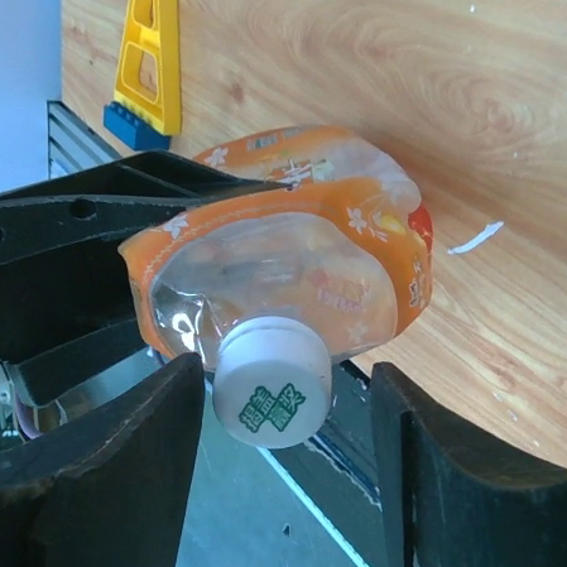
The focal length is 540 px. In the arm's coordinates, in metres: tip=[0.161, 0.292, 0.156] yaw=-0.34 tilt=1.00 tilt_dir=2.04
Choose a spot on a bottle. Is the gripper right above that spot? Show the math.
Bottle: at (279, 277)
Spot straight below the gripper: (343, 346)
Gap right in the image ≈ -0.014 m
Gap up in the image ≈ 0.021 m
Image right, in the arm's axes = (cos(yaw), sin(yaw)) = (cos(-0.34), sin(-0.34)) = (0.943, -0.333)
Image up, in the arm's axes = (-sin(yaw), cos(yaw)) = (0.333, 0.943)
Move = gap right * image right + gap up * image up = -0.014 * (0.943, -0.333) + 0.021 * (0.333, 0.943) = (-0.006, 0.024) m
Target = tip + move = (0.161, 0.292) + (-0.006, 0.024) = (0.155, 0.316) m
Distance to move = sqrt((-0.006)^2 + 0.024^2) = 0.025 m
Lined up (within 0.02 m)? 0.025 >= 0.02, so no
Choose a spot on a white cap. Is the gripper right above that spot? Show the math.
White cap: at (273, 373)
Spot straight below the gripper: (343, 346)
Gap right in the image ≈ 0.012 m (measured parallel to the ground, though from here the point appears left of the landing spot)
Gap up in the image ≈ 0.004 m
Image right, in the arm's axes = (cos(yaw), sin(yaw)) = (cos(-0.34), sin(-0.34)) = (0.943, -0.333)
Image up, in the arm's axes = (-sin(yaw), cos(yaw)) = (0.333, 0.943)
Move = gap right * image right + gap up * image up = 0.012 * (0.943, -0.333) + 0.004 * (0.333, 0.943) = (0.013, 0.000) m
Target = tip + move = (0.161, 0.292) + (0.013, 0.000) = (0.174, 0.292) m
Distance to move = sqrt(0.013^2 + 0.000^2) = 0.013 m
Lined up (within 0.02 m)? 0.013 < 0.02, so yes
